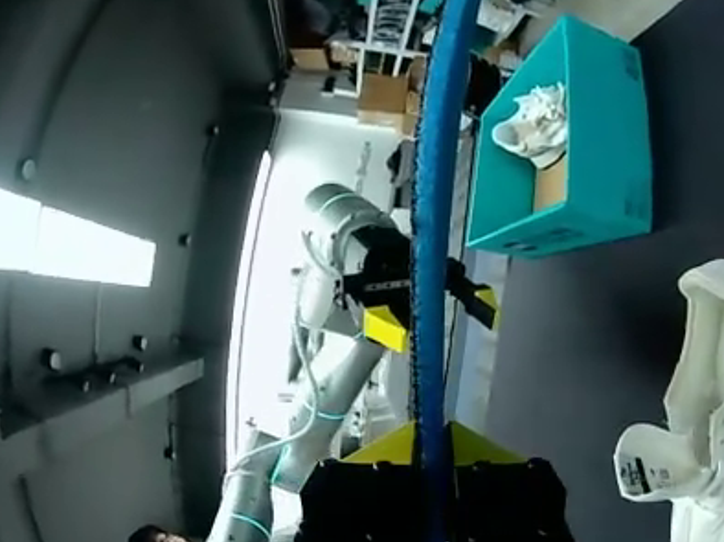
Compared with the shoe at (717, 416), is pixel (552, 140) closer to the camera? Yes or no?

No.

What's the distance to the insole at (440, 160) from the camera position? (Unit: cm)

7.4

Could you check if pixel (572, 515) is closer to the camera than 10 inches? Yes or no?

No.

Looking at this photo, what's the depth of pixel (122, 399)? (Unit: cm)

273.9

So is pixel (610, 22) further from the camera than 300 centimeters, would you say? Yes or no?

No.

